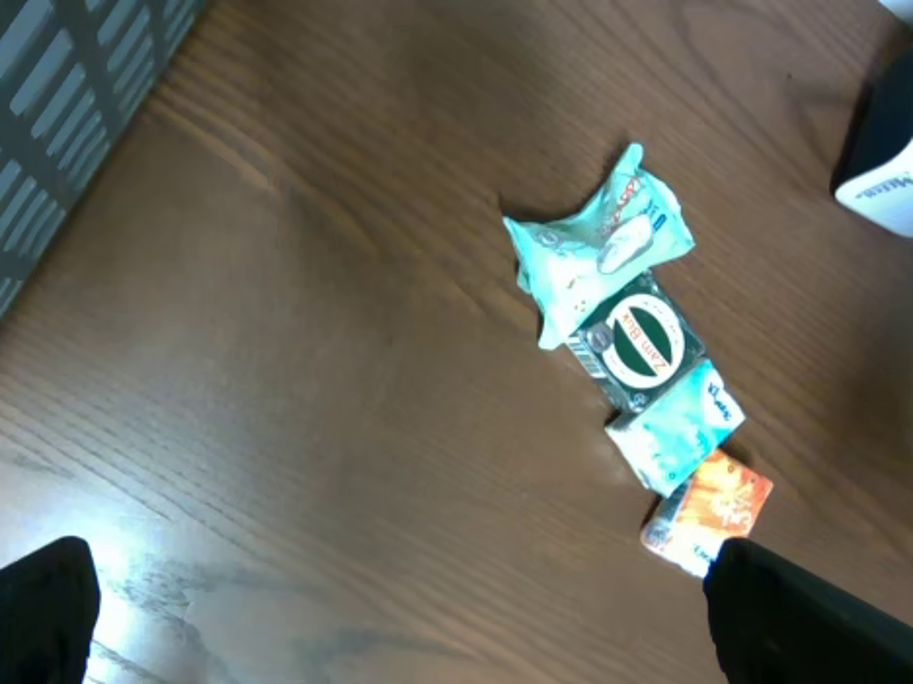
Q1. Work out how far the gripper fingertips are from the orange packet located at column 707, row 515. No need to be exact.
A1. around 35 cm

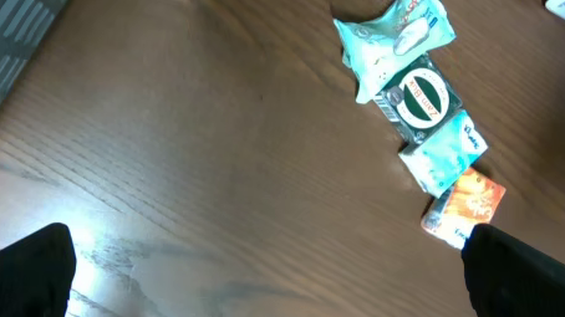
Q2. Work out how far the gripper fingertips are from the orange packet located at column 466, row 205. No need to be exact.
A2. around 35 cm

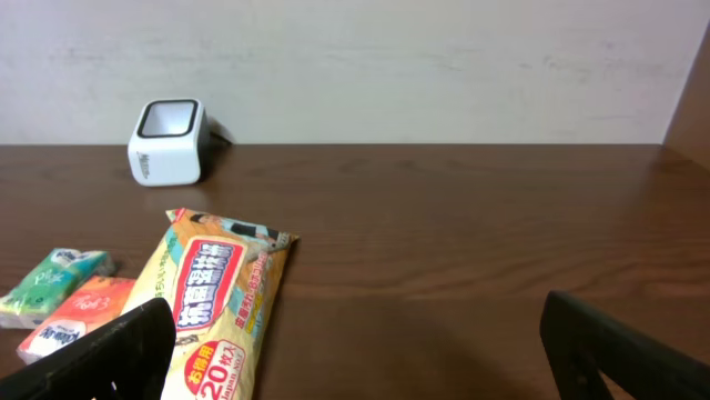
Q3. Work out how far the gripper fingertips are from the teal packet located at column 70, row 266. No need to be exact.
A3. around 32 cm

